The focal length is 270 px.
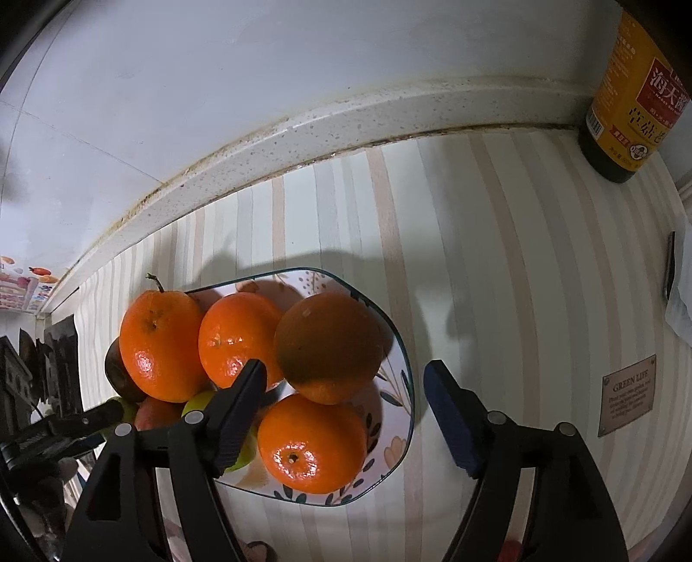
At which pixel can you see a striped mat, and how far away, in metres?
[498,260], 0.152 metres

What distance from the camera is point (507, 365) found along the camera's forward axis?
0.14 meters

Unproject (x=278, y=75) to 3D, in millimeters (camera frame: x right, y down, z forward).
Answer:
(-42, -140, 125)

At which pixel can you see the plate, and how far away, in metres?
[405,368], 0.134 metres

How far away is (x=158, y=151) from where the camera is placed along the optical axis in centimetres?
16.2

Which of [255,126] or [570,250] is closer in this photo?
[570,250]

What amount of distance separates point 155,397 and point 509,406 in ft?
0.80

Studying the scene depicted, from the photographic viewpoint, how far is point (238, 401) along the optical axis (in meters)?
0.08

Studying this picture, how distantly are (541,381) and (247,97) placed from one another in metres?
0.27

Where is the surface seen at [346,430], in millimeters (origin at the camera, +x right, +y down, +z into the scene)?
(1, 69, 123)

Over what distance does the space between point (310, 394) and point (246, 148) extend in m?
0.18

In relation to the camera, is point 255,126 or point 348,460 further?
point 255,126

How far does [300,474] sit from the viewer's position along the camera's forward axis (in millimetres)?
114

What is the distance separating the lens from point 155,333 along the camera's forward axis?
0.14m

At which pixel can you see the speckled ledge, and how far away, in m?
[303, 126], 0.166 m

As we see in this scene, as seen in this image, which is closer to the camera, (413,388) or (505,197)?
(413,388)

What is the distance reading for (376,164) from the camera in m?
0.19

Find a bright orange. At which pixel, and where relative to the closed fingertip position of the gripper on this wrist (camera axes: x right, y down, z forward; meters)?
(312, 445), offset (-0.016, 0.038, -0.014)

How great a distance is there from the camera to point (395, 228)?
17.6 centimetres

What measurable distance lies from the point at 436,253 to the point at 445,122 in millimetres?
109

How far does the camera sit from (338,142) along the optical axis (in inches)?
7.40
